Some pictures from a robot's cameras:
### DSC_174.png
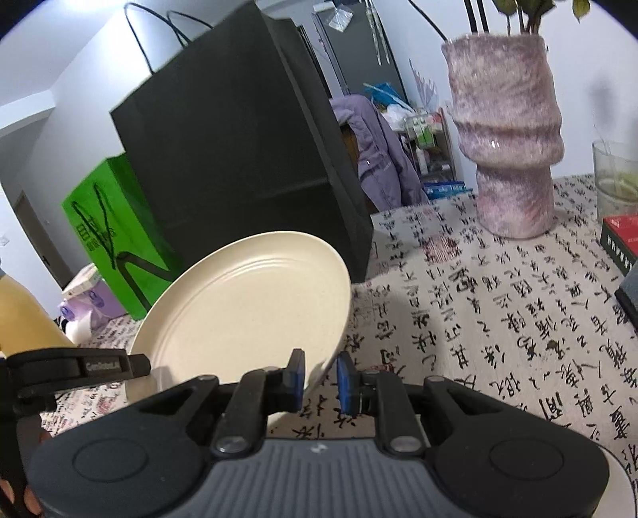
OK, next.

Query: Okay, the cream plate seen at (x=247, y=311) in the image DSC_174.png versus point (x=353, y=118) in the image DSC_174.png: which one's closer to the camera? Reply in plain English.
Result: The cream plate seen at (x=247, y=311) in the image DSC_174.png, I think.
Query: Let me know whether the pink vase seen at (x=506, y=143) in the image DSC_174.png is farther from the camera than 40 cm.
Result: no
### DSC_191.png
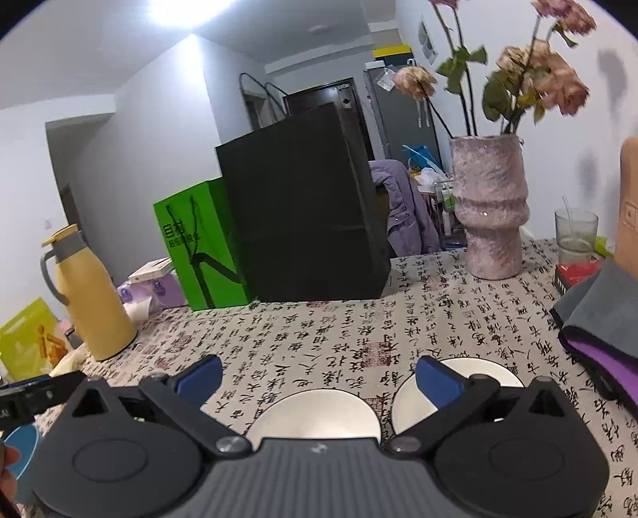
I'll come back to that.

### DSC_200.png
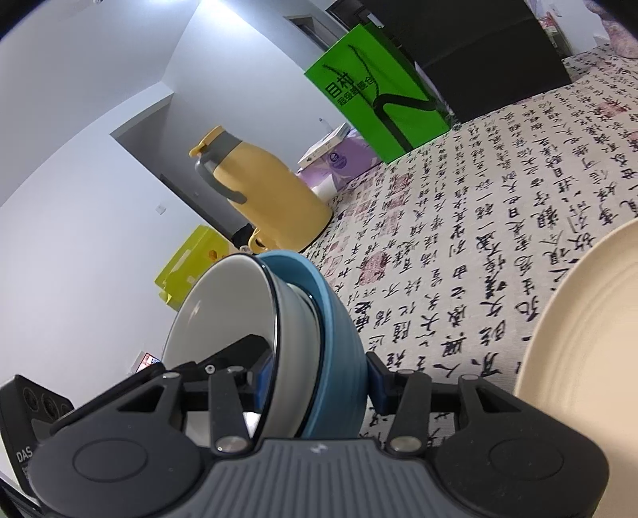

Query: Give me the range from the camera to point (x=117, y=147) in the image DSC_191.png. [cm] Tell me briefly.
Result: Close to 276 cm.
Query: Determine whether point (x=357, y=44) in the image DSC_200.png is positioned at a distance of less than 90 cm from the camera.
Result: yes
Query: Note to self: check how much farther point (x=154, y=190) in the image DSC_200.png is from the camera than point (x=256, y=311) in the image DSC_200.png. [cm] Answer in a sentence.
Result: It's 238 cm deeper.
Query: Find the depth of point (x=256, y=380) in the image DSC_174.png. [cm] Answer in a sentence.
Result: I'd say 9 cm.
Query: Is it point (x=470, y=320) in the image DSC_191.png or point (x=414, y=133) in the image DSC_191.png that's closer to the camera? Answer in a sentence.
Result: Point (x=470, y=320) in the image DSC_191.png is nearer the lens.
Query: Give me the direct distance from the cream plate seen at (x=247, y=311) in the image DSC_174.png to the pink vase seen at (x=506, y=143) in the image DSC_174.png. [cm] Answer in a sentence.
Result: It's about 30 cm.
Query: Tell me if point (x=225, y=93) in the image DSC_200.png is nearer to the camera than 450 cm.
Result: yes
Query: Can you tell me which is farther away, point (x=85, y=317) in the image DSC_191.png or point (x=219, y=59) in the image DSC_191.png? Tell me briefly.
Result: Point (x=219, y=59) in the image DSC_191.png, I'd say.
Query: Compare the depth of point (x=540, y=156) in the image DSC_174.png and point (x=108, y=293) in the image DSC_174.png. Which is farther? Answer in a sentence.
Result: The farther one is point (x=108, y=293) in the image DSC_174.png.
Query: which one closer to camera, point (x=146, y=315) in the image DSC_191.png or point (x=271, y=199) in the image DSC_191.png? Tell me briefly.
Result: Point (x=271, y=199) in the image DSC_191.png, it seems.
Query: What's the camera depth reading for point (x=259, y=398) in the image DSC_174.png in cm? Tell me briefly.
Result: Estimated at 8 cm.
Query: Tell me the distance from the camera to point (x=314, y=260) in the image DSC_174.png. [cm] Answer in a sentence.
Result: The camera is 22 cm from point (x=314, y=260) in the image DSC_174.png.
